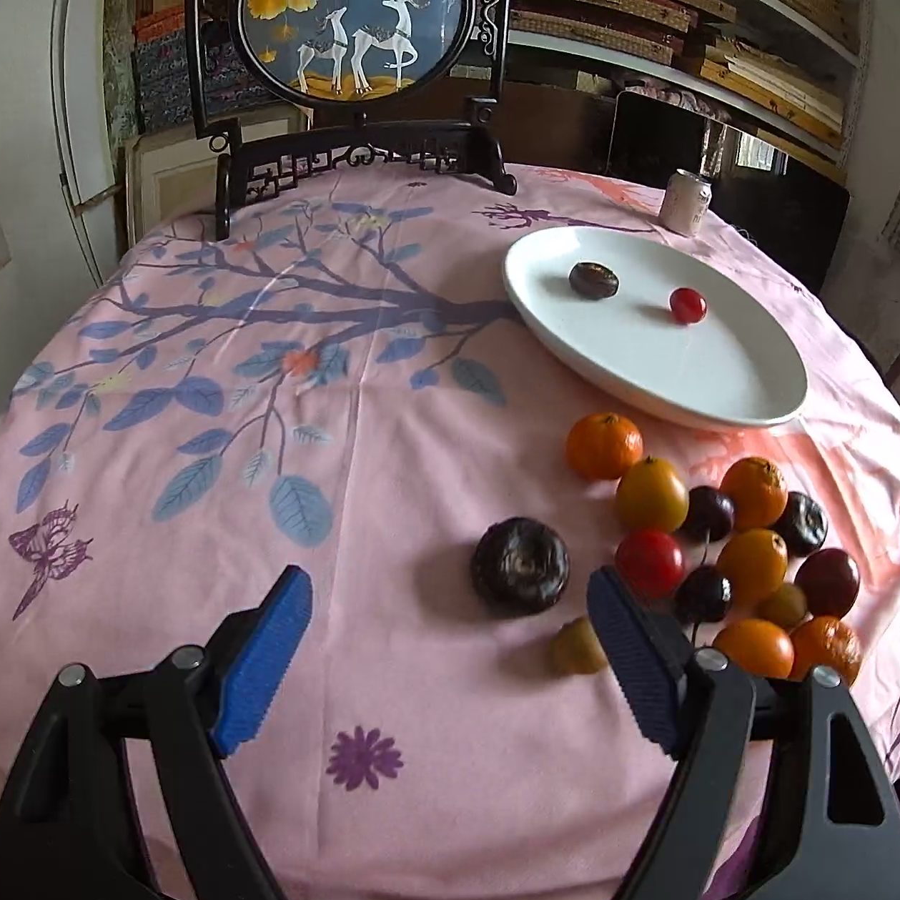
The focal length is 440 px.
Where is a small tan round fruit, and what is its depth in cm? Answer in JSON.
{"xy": [576, 650], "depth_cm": 14.3}
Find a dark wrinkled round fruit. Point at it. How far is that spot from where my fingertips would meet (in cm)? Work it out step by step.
Where the fingertips would meet: pixel (446, 568), depth ≈ 13.1 cm
Dark wrinkled round fruit: pixel (520, 562), depth ≈ 16.6 cm
Forward = object depth − fingertip depth = 16.6 − 13.1 = 3.5 cm
Right of the fingertips ≈ 2.9 cm
Down from the fingertips ≈ 0.8 cm
Straight-line distance = √(forward² + right² + down²) = √(3.5² + 2.9² + 0.8²) = 4.6 cm
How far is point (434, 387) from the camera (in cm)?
25.1
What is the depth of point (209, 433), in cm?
21.9
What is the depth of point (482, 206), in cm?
45.5
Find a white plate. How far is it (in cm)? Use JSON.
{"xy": [731, 369], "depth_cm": 28.6}
